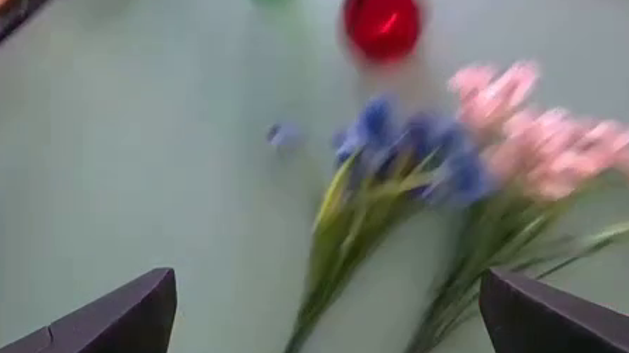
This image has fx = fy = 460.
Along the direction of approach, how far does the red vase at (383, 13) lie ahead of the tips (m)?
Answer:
0.276m
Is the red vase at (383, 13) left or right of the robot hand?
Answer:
right
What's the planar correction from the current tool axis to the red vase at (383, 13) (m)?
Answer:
right 0.053m and up 0.076m
